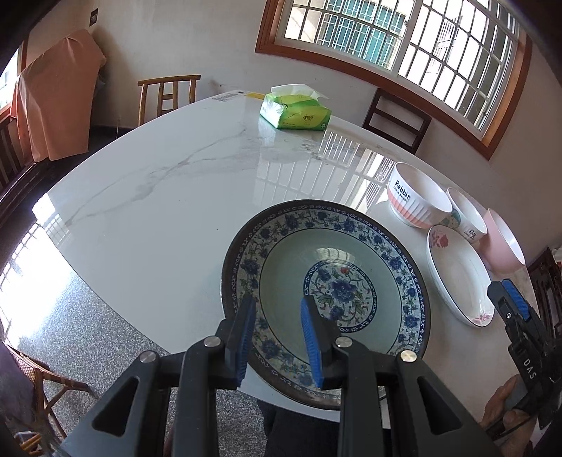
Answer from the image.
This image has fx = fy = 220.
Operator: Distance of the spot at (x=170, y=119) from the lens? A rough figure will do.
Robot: 0.37 meters
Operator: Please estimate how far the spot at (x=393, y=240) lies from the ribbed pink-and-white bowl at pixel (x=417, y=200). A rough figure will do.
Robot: 0.08 meters
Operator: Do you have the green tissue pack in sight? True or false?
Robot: True
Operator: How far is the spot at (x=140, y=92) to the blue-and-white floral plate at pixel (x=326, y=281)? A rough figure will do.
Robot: 1.91 meters
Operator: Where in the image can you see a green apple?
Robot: Not in view
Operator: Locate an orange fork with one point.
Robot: Not visible
